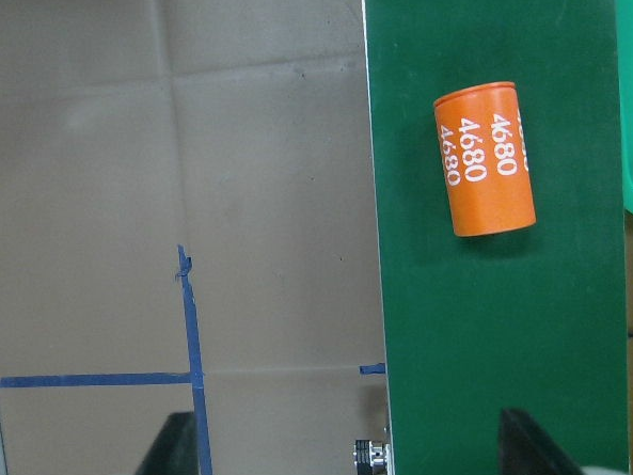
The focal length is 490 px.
Verify: pixel <508, 13> has smaller depth from the camera than pixel <138, 4>. Return JSON. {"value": true}
Verify: pixel <489, 283> has smaller depth from the camera than pixel <348, 192>. Return JSON. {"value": true}
Verify: pixel <255, 88> has smaller depth from the camera than pixel <547, 471>. Return JSON. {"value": false}
Estimate the true distance between pixel <348, 192> and pixel <138, 4>. I need it in mm. Roughly is fine. Return JSON. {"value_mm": 228}
Depth to pixel <20, 404>, please. I need it in mm. Roughly is fine. Return JSON. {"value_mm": 439}
